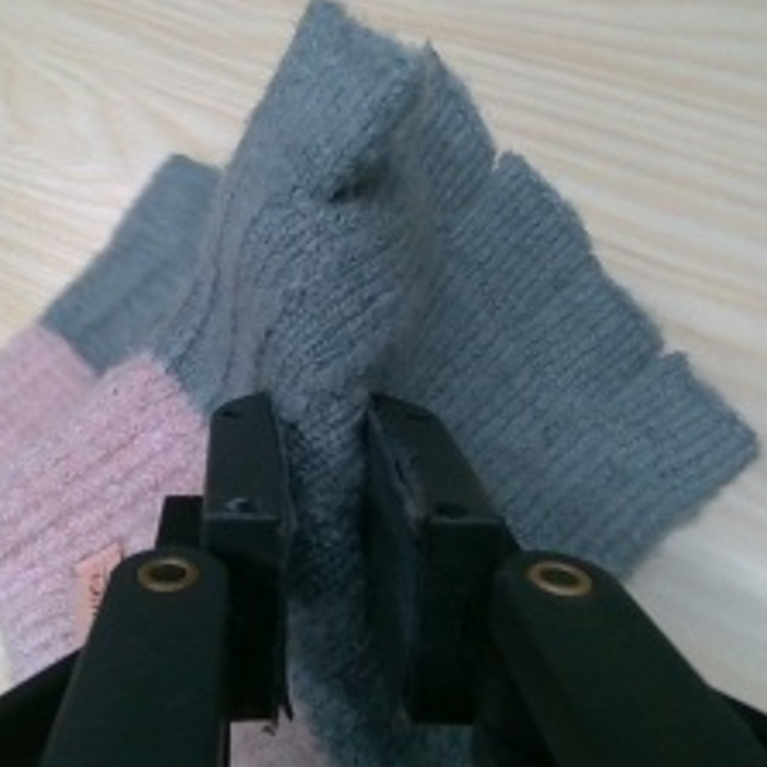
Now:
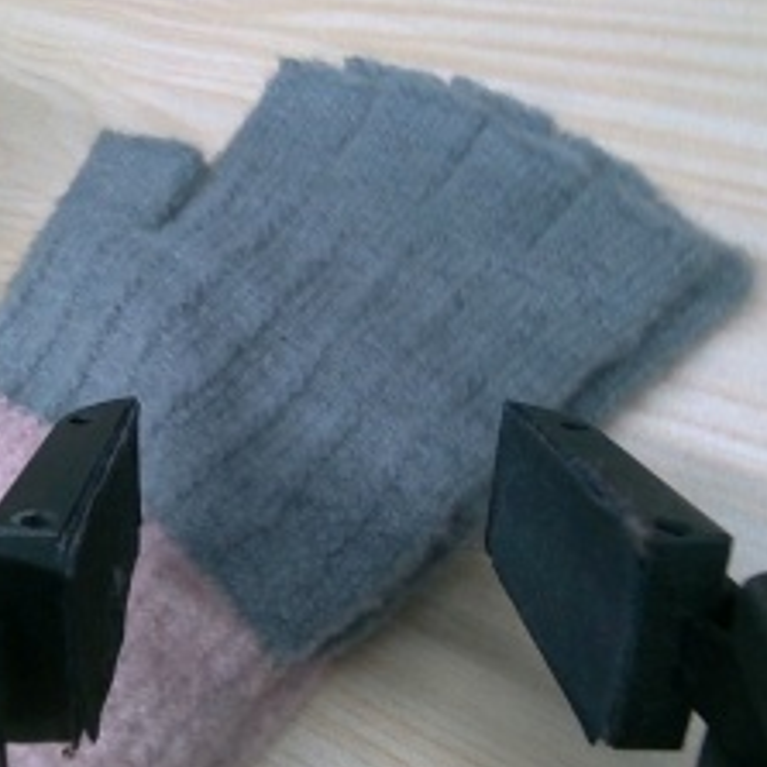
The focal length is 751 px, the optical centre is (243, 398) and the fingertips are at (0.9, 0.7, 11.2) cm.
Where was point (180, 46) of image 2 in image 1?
[187, 65]
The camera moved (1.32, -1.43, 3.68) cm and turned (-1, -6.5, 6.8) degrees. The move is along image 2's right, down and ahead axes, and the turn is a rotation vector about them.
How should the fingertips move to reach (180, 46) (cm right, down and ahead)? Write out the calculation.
In image 1: (187, 65)
Lens distortion: small
Without the rotation = (187, 65) rotated by (1, 6.5, -6.8) degrees = (232, 55)
Parallax in x = 232 - 180 = 52 px
Pixels from centre = 232 - 243 = -11 px
Depth = (focal length · move right - pixels from centre · move ahead) / parallax = (751 · 1.32 - (-11) · 3.68) / 52 = (991.32 - (-40.48)) / 52 = 1031.8 / 52 = 19.8 cm
Right of the camera = (x - centre x) · depth / focal length = (180 - 243) · 19.8 / 751 = -1.7 cm
Down from the camera = (y - centre y) · depth / focal length = (46 - 398) · 19.8 / 751 = -9.3 cm
Offset = (right, down, depth) - fingertips = (-1.7, -9.3, 19.8) - (0.9, 0.7, 11.2) = (-2.6, -10.0, 8.6) cm
Between the fingers? no
